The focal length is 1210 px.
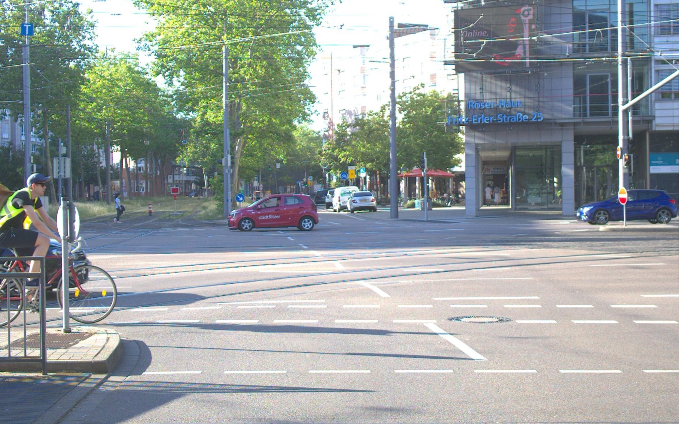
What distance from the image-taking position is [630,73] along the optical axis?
2290 inches

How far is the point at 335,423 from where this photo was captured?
26.5 ft

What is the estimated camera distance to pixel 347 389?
30.9ft

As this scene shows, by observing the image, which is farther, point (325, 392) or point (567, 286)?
point (567, 286)

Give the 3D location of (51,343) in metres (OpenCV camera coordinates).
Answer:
(-2.71, 1.28, 11.48)

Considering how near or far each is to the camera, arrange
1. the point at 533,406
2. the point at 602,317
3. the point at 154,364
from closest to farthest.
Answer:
the point at 533,406 → the point at 154,364 → the point at 602,317

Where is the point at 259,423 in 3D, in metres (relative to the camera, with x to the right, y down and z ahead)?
(-0.52, 1.43, 8.07)

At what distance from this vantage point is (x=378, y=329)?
13619mm

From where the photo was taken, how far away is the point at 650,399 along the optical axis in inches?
355

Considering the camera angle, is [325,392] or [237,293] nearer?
[325,392]

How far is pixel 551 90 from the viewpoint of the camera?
63.1 meters

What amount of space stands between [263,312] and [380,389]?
6.23 metres

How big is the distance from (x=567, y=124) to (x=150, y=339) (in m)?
52.3

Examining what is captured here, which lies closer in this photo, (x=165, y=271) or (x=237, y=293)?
(x=237, y=293)

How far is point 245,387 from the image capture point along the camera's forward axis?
9447 millimetres

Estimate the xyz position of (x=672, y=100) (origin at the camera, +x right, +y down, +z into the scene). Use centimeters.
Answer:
(1663, -529, 6010)

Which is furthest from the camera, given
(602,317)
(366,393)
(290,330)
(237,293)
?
(237,293)

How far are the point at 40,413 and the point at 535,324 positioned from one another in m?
7.12

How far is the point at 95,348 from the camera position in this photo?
10.9 metres

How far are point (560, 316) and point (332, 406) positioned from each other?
267 inches

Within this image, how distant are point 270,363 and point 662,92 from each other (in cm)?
5263

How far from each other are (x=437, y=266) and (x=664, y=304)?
8.58 metres

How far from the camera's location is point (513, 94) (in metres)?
63.9
